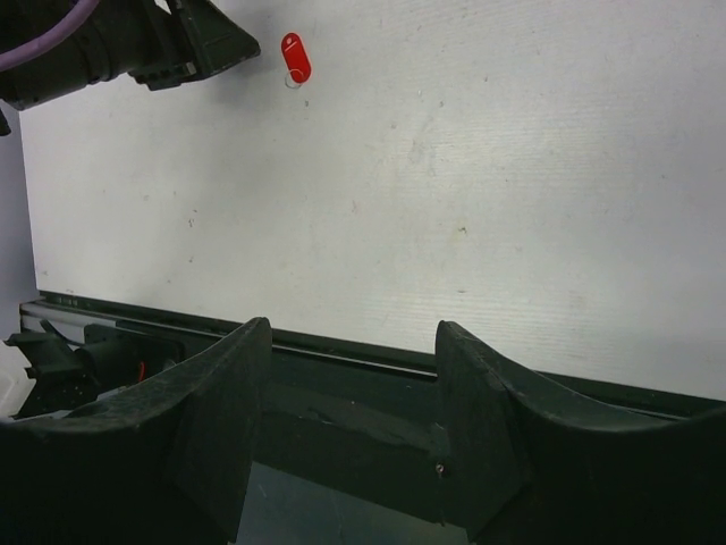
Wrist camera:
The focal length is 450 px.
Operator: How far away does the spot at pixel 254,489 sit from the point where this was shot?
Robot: 51.3 cm
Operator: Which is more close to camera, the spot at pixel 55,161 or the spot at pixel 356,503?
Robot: the spot at pixel 356,503
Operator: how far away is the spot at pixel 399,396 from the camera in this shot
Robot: 40.6 cm
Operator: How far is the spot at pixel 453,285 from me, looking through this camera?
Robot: 36.7 cm
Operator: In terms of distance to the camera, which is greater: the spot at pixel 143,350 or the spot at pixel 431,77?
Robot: the spot at pixel 143,350
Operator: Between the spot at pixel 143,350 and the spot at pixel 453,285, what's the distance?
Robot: 41.6 cm
